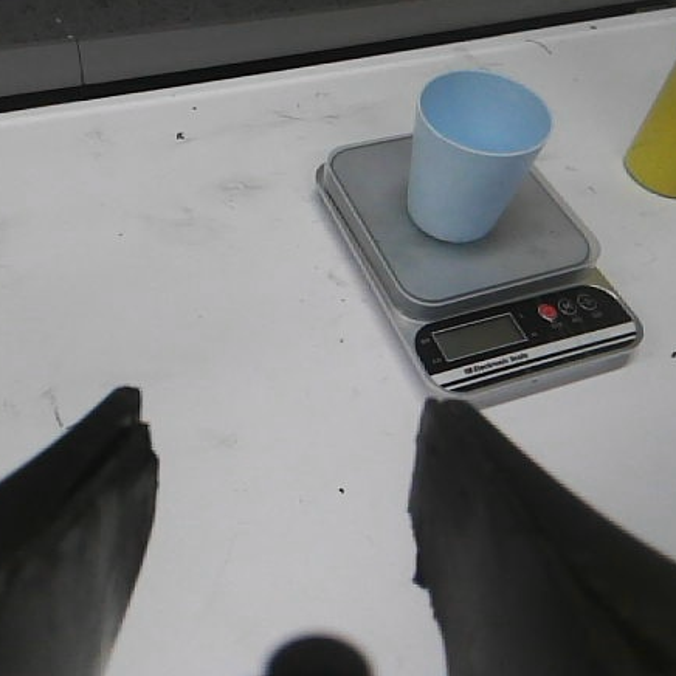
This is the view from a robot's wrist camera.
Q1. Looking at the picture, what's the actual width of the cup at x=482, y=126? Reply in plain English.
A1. The cup at x=482, y=126: about 6.8 centimetres.

